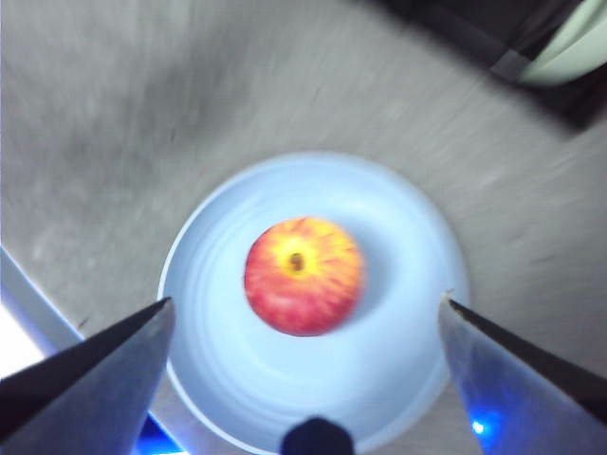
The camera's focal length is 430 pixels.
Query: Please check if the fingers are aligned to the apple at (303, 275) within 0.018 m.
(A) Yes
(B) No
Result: B
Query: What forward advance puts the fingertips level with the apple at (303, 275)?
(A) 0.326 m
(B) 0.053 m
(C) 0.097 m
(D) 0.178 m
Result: C
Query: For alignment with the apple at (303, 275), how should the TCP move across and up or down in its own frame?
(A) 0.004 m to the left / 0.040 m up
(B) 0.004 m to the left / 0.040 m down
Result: B
